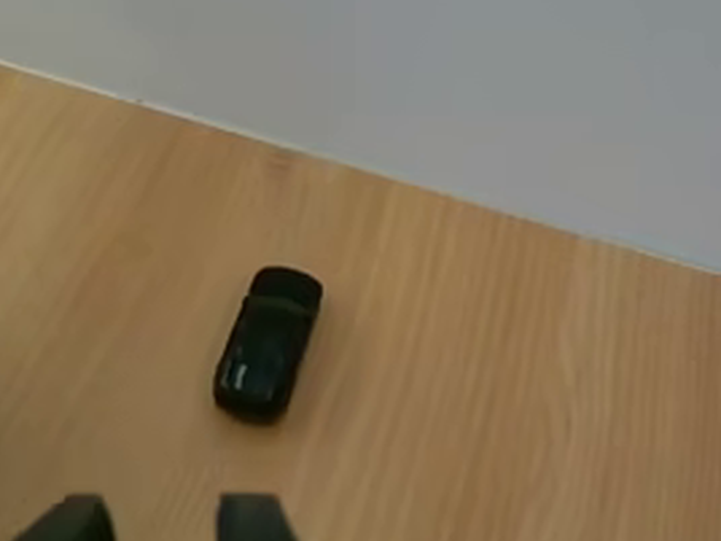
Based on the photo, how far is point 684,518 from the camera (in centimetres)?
37.4

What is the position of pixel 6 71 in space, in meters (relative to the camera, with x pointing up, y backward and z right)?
(0.092, -0.470, -0.164)

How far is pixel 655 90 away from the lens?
38.8cm

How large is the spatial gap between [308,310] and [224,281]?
0.043 metres

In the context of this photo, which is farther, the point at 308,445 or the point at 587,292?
the point at 587,292

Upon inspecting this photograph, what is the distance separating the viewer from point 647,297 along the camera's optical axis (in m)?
0.435

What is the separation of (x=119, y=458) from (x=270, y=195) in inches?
5.41

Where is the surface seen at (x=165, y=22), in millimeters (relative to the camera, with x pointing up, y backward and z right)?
(103, -427, -81)

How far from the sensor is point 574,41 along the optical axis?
38.2 centimetres

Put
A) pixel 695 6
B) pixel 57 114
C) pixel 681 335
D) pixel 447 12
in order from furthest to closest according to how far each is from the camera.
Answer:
pixel 57 114 → pixel 681 335 → pixel 447 12 → pixel 695 6

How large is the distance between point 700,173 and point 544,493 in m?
0.140

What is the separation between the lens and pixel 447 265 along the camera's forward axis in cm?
43.1

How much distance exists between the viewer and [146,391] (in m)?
0.376

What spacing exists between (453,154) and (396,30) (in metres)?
0.063

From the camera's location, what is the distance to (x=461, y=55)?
40.0cm

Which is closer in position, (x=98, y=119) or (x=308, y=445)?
(x=308, y=445)

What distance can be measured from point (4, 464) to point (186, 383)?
7.0 cm

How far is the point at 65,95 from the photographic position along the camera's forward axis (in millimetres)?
465

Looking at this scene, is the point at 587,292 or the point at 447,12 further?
the point at 587,292

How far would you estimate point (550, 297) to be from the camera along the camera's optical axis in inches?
16.85

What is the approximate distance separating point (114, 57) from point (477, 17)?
6.45 inches

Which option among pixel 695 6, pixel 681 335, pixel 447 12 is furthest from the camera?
pixel 681 335

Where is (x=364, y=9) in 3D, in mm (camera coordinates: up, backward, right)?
(99, -396, 1)
